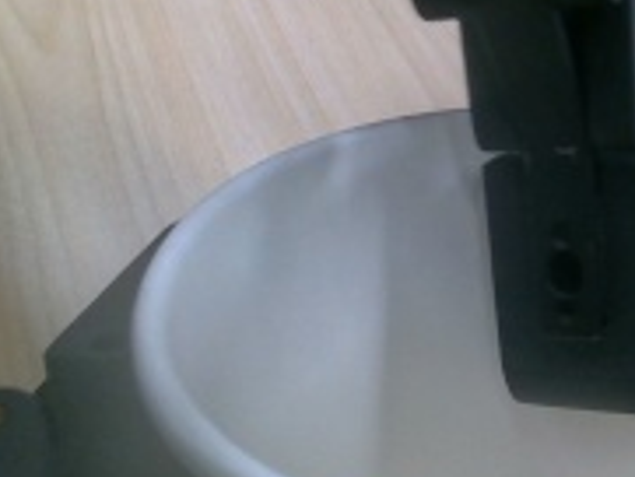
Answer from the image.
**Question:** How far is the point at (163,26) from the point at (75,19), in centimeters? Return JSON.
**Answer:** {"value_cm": 2.5}

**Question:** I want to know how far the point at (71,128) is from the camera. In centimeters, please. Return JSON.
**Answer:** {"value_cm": 20.9}

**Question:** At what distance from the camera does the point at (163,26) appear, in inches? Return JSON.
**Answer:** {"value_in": 9.7}

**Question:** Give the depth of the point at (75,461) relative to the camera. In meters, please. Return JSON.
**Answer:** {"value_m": 0.072}

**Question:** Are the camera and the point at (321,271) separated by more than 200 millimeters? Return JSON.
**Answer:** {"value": false}

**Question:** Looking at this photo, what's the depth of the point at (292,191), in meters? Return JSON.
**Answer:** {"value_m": 0.083}

